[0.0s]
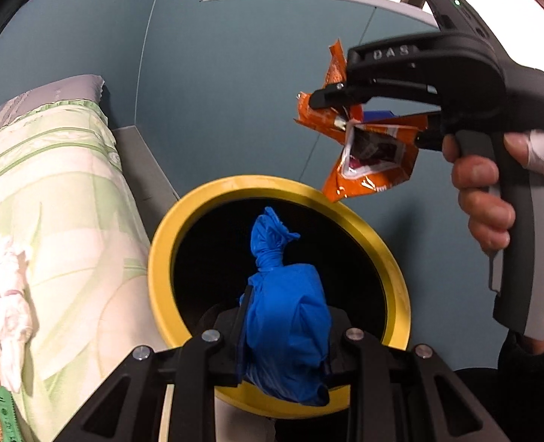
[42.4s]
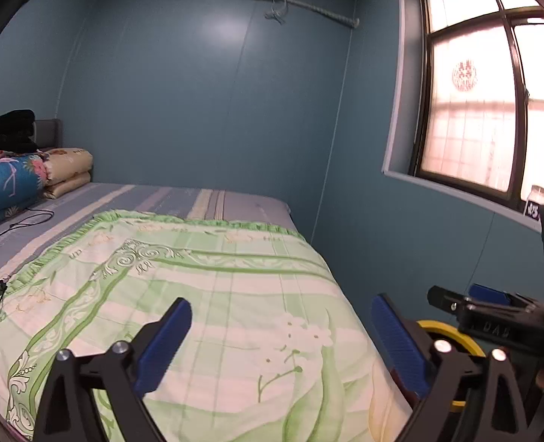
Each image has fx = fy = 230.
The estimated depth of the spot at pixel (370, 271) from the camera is 1.063 m.
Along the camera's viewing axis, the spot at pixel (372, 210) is 1.131 m out.
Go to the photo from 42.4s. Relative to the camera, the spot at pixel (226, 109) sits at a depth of 1.627 m.
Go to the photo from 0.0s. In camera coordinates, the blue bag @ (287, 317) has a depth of 0.082 m.
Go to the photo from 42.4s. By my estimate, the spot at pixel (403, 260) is 0.833 m from the camera.
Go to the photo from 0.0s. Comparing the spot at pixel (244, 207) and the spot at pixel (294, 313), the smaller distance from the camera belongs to the spot at pixel (294, 313).
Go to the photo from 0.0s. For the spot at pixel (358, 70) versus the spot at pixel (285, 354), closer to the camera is the spot at pixel (285, 354).
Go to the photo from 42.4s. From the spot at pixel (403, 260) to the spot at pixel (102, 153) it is 2.306 m.
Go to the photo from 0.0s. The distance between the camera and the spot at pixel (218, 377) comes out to 0.062 m.
